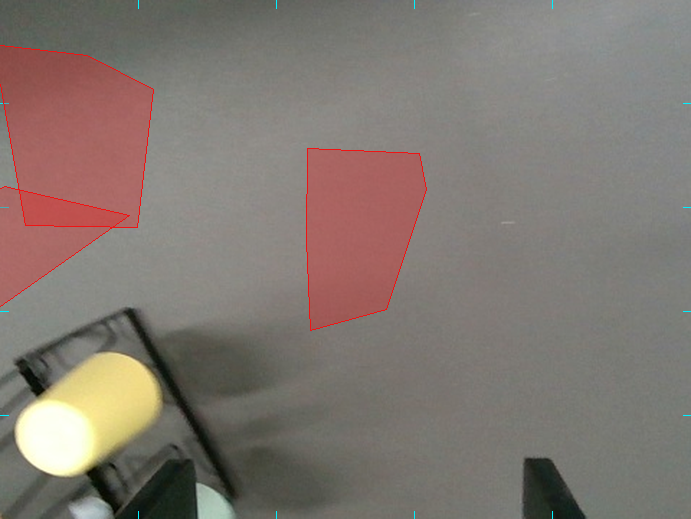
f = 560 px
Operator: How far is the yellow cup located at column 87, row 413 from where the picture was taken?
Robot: approximately 41.4 cm
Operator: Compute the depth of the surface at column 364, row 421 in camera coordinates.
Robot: approximately 54.4 cm
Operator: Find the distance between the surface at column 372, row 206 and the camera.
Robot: approximately 49.2 cm
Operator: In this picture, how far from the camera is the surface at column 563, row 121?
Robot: approximately 45.6 cm
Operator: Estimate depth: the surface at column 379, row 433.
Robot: approximately 54.5 cm
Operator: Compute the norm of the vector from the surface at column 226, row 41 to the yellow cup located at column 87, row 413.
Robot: approximately 31.2 cm
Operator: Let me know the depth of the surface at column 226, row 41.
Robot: approximately 47.4 cm
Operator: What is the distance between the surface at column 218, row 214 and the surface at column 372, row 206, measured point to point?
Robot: approximately 13.8 cm
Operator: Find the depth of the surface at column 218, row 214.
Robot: approximately 51.0 cm
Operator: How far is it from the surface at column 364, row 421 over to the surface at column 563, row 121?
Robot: approximately 33.1 cm
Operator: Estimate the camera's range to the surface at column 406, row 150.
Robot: approximately 47.7 cm
